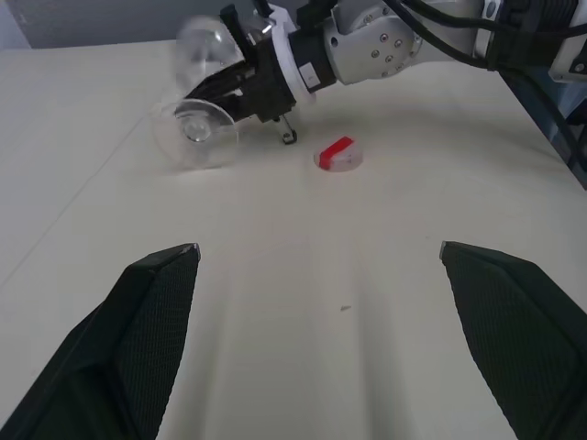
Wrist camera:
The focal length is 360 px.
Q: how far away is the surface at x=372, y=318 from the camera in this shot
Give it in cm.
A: roughly 20.2cm
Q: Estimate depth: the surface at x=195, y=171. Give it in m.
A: roughly 0.318m
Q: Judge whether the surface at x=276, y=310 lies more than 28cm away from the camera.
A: no
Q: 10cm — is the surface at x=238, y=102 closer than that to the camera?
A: no
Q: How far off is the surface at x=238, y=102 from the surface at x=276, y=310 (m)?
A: roughly 0.173m
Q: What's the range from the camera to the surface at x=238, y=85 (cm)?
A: roughly 28.6cm
